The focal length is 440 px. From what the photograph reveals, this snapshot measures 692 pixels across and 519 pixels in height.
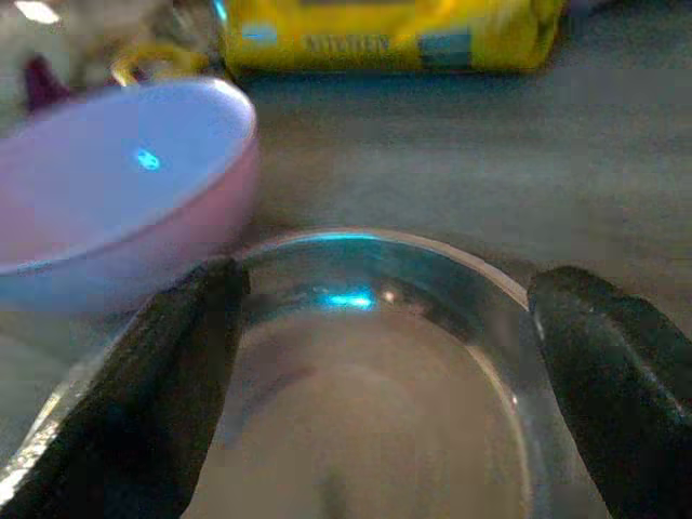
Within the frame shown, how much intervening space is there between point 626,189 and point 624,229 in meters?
0.03

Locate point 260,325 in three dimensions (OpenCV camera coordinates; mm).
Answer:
(-32, 28, 164)

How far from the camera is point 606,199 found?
0.18 m

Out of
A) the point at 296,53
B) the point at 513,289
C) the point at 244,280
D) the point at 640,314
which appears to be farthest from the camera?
the point at 296,53

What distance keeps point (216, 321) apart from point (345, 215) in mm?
133

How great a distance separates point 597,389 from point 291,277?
4.45 inches

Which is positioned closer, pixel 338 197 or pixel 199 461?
pixel 199 461

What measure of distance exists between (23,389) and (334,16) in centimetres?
25.7

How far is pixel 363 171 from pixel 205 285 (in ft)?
0.53

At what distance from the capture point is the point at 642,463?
0.204ft

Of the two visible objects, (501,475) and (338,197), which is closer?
(501,475)

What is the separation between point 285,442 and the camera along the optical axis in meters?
0.13

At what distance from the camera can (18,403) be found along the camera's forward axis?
0.538 feet

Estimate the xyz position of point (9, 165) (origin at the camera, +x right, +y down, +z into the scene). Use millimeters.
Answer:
(-161, -41, 208)

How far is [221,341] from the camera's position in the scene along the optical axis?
0.263ft

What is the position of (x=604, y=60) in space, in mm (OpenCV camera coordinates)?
(155, -115, 259)

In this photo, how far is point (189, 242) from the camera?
156 millimetres

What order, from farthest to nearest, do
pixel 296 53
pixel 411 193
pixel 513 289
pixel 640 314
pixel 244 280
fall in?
pixel 296 53 > pixel 411 193 > pixel 513 289 > pixel 244 280 > pixel 640 314

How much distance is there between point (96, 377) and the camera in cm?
6.1

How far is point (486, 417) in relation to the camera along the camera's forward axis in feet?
0.42

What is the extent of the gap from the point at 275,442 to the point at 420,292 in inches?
2.70

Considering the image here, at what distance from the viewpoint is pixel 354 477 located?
0.408 ft
